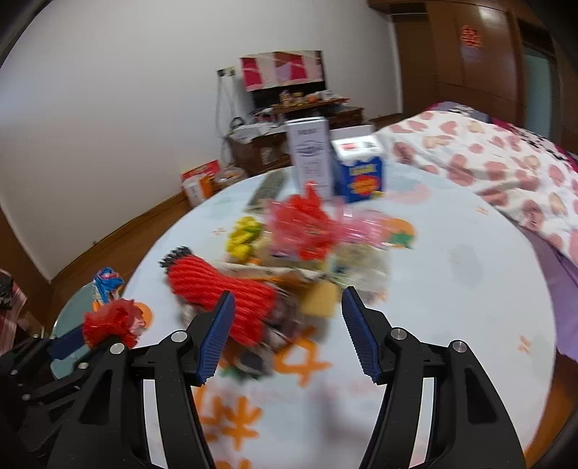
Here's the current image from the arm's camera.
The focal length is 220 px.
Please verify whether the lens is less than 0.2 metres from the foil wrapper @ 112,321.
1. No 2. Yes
2
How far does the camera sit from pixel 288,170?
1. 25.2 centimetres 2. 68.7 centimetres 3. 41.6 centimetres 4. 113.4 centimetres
3
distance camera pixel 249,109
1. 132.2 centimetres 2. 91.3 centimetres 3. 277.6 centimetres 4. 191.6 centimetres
4
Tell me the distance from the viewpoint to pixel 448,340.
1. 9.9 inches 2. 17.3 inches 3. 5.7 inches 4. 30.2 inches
3
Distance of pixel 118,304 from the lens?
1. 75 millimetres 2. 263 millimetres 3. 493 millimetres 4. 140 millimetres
4
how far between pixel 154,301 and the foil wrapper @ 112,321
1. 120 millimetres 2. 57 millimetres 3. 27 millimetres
1
